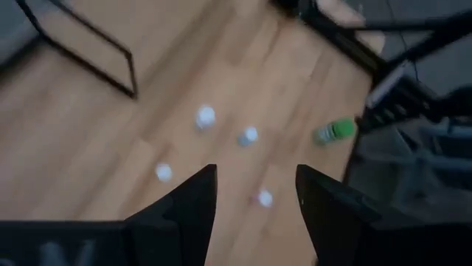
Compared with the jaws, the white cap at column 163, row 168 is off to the left.
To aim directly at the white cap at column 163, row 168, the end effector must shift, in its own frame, down.
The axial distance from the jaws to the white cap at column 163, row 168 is 27.6 centimetres.
